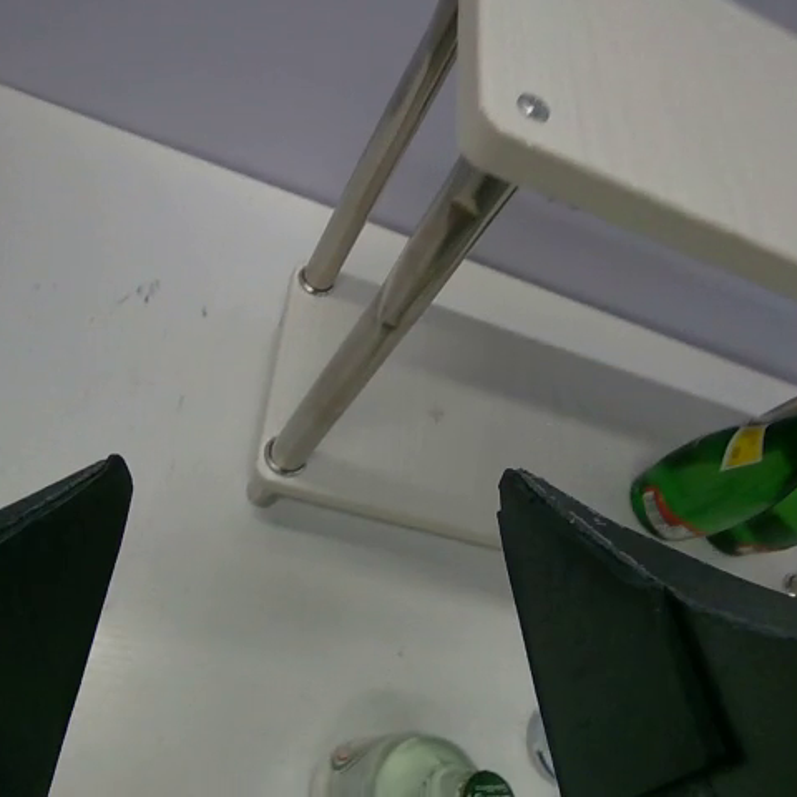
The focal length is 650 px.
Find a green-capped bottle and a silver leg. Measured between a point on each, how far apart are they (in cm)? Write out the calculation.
Green-capped bottle: pixel (736, 472), depth ≈ 44.8 cm
Silver leg: pixel (434, 57), depth ≈ 34.7 cm
Difference in the image plane ≈ 32.5 cm
Depth difference = 44.8 - 34.7 = 10.1 cm
Distance = √(difference in the image plane² + depth difference²) = √(32.5² + 10.1²) = 34.0 cm
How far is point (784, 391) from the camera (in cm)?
79.8
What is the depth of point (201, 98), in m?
0.583
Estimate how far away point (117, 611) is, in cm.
41.3
